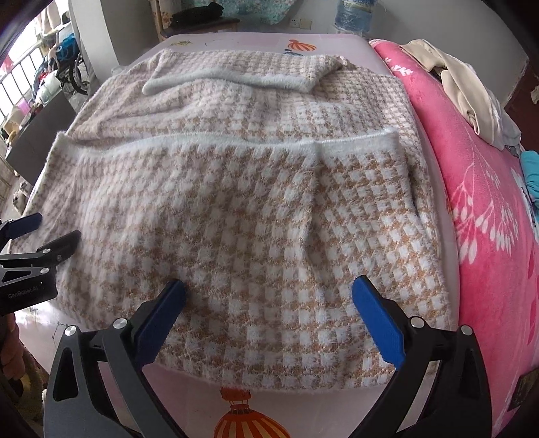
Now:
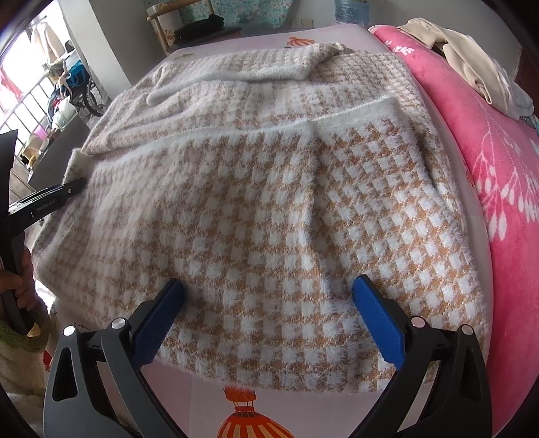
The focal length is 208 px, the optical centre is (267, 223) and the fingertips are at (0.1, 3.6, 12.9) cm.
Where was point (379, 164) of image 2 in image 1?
[372, 190]
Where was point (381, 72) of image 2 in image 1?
[380, 94]
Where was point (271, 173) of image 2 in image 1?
[273, 189]
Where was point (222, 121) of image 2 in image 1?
[227, 128]
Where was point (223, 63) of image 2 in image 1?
[227, 61]
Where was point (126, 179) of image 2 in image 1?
[121, 175]
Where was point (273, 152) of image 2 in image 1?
[277, 169]
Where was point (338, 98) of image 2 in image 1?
[341, 120]
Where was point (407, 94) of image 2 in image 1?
[403, 122]
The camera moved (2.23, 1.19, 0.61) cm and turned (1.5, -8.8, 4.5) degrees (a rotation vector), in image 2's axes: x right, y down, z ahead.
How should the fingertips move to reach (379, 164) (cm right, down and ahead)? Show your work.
In image 1: (372, 190)
Lens distortion: too large to triangulate
Depth by eye ≈ 12.4 cm
Right of the camera ≈ 7.7 cm
Down from the camera ≈ -4.1 cm
Offset = (right, down, depth) - fingertips = (7.7, -4.1, 12.4) - (0.1, 3.6, 12.9) = (7.6, -7.7, -0.5) cm
Would the fingertips close on that exact spot? no
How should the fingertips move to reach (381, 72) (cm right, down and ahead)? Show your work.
In image 1: (380, 94)
Lens distortion: too large to triangulate
Depth by eye ≈ 17.2 cm
Right of the camera ≈ 13.7 cm
Down from the camera ≈ -18.2 cm
Offset = (right, down, depth) - fingertips = (13.7, -18.2, 17.2) - (0.1, 3.6, 12.9) = (13.6, -21.8, 4.3) cm
Would the fingertips close on that exact spot? no
